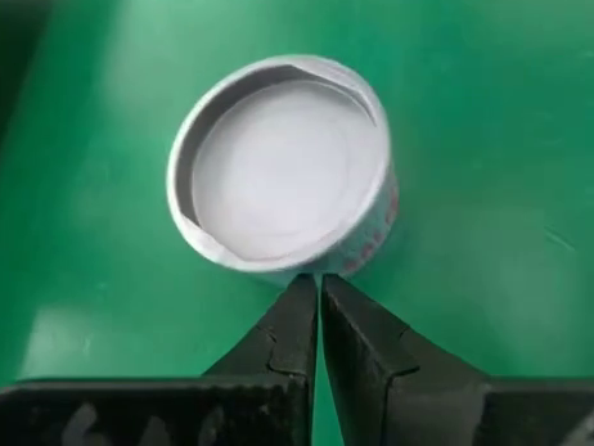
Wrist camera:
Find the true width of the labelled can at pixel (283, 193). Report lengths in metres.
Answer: 0.056m
